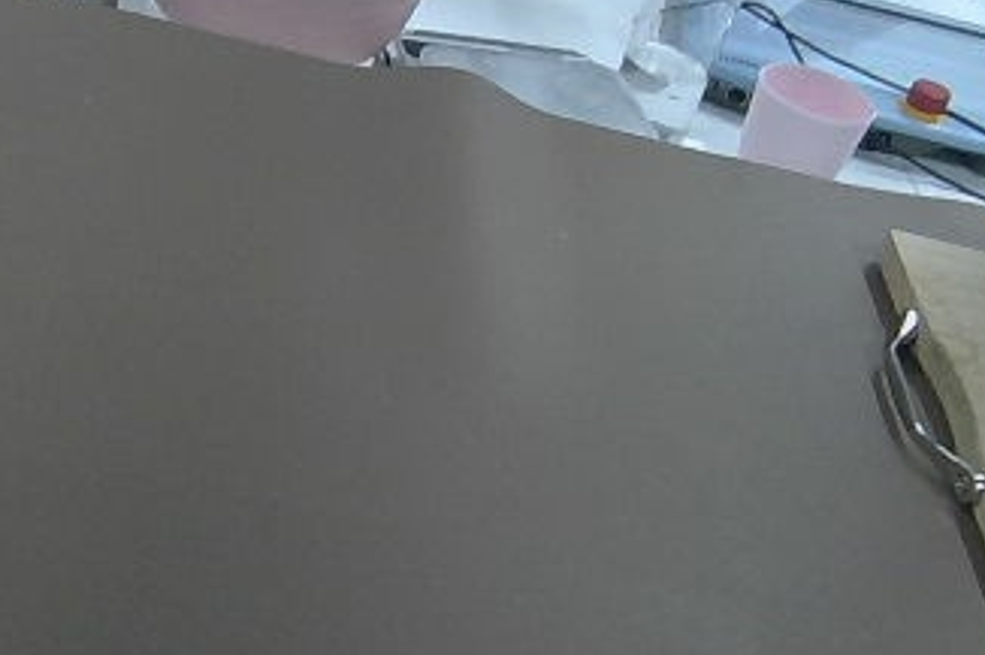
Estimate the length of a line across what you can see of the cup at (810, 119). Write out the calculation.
True size ~ 6.9 cm
Edge pixels: (752, 105), (863, 133)
Apparent size = sqrt((863 - 752)**2 + (133 - 105)**2) = 114 px
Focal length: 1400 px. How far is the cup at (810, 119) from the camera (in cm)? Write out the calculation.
Distance from the camera = focal length * true size / apparent size = 1400 * 6.9 / 114 = 84.7 cm
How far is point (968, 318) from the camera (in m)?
0.617
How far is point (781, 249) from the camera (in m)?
0.662
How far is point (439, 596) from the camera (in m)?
0.440
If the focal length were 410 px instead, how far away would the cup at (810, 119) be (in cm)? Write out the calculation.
Distance from the camera = focal length * true size / apparent size = 410 * 6.9 / 114 = 24.8 cm
